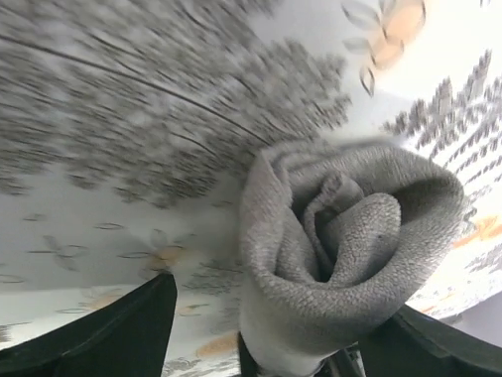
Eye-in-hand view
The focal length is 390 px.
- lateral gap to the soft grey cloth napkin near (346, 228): Right 24 mm.
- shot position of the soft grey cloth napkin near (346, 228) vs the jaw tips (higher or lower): Higher.
